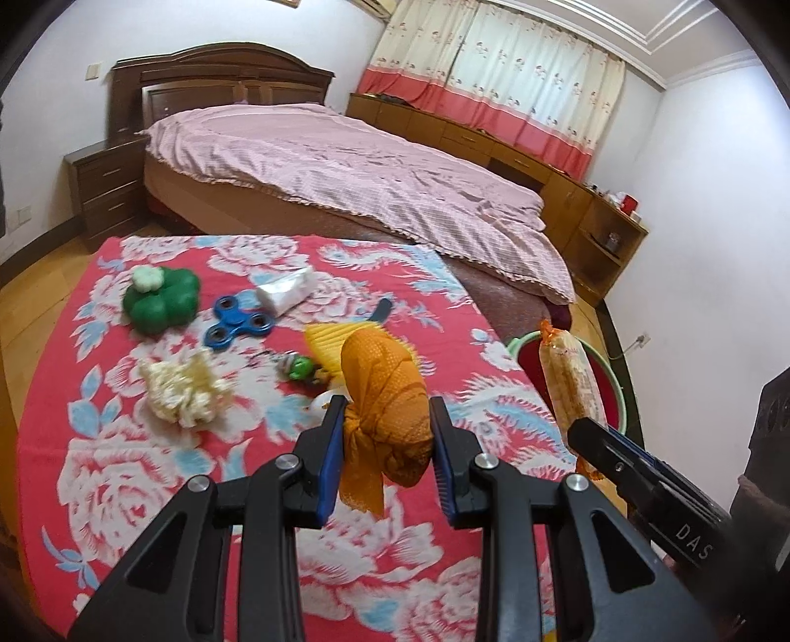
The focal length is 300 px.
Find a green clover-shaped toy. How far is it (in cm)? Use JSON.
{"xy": [161, 299], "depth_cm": 23.3}
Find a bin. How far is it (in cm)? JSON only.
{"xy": [613, 387], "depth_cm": 42.3}
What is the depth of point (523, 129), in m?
2.447
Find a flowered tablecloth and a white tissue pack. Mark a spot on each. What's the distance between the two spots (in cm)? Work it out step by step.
Flowered tablecloth: at (148, 469), depth: about 15.1 cm
White tissue pack: at (287, 292), depth: about 30.1 cm
Offset across the image: about 15.8 cm
Depth offset = 30.1 - 15.1 = 15.0 cm
Straight-line distance = sqrt(offset across the image^2 + depth offset^2) = sqrt(15.8^2 + 15.0^2) = 21.8 cm
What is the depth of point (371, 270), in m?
0.420
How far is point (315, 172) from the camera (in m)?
0.870
